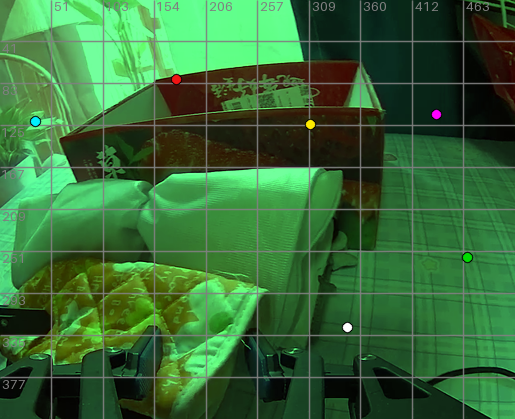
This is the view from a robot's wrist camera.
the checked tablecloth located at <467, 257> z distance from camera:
11 inches.
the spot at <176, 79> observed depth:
19 inches.
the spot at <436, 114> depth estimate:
20 inches.
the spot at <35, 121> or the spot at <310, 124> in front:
The spot at <310, 124>.
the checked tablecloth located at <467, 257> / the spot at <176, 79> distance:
17 inches.
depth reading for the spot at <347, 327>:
9 inches.
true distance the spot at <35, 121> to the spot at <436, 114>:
31 inches.
